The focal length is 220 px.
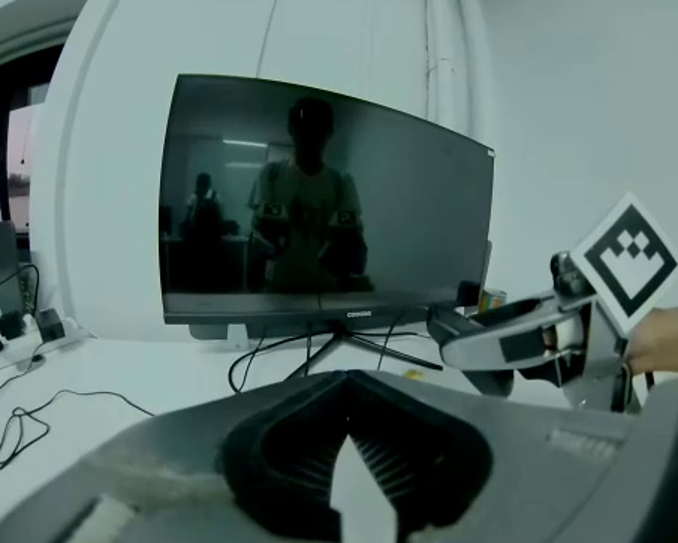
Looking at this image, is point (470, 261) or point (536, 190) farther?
point (536, 190)

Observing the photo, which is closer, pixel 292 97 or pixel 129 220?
pixel 292 97

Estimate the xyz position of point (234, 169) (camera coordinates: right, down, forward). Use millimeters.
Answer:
(-140, -134, 266)

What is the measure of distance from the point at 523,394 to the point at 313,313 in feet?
1.341

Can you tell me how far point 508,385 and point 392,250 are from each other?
25.7 centimetres

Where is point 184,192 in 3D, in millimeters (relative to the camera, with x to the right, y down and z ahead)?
(-204, -102, 252)

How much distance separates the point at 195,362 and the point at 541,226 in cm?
100.3

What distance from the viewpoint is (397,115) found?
31.7 cm

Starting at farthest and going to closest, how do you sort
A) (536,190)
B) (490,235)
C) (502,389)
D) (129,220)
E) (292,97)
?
(490,235)
(536,190)
(129,220)
(292,97)
(502,389)

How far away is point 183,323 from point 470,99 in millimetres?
1040

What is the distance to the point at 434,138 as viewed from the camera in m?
0.349

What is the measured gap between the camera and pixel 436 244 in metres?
0.400

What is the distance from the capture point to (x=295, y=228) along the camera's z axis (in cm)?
31.2

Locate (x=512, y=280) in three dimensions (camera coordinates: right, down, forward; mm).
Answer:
(620, 41, 695)

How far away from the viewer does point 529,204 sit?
24.13 inches

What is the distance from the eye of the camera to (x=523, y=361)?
124 mm

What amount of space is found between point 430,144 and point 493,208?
1.816 feet

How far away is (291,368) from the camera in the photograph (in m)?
0.386

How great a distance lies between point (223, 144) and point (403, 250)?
322 millimetres

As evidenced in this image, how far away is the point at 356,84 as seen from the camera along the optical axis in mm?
491

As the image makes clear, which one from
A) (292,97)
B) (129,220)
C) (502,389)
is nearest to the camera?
(502,389)

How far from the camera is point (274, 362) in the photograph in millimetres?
398

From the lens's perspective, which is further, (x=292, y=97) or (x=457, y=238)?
(x=457, y=238)
